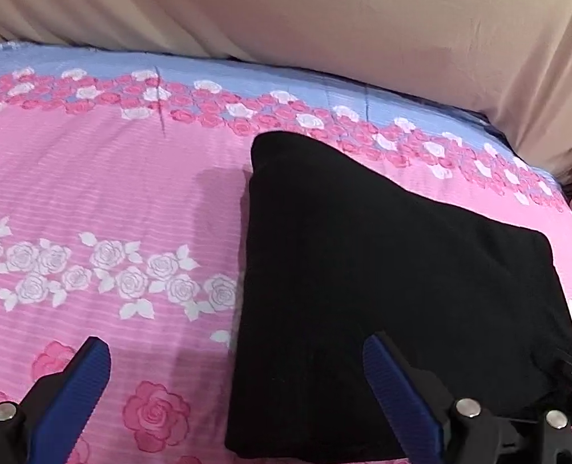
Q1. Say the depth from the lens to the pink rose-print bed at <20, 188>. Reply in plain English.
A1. Around 23 centimeters.

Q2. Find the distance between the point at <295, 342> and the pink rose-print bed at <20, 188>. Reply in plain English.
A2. Best guess: 25 centimeters.

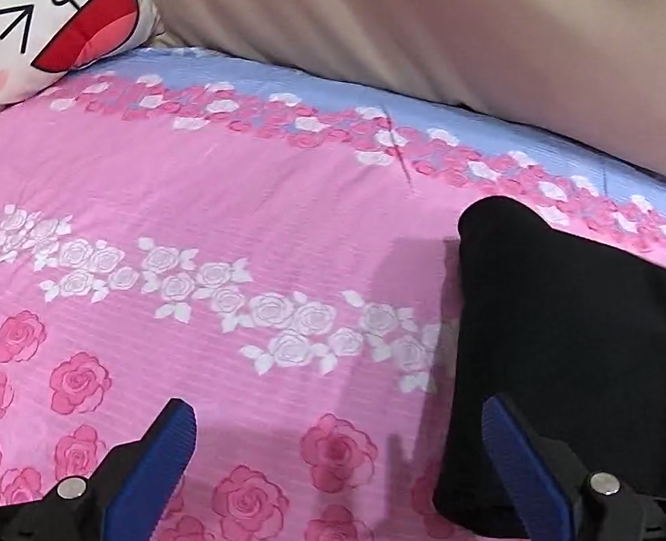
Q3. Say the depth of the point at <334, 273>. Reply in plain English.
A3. Around 27 centimeters.

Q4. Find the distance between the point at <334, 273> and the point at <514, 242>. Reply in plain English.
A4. Best guess: 12 centimeters.

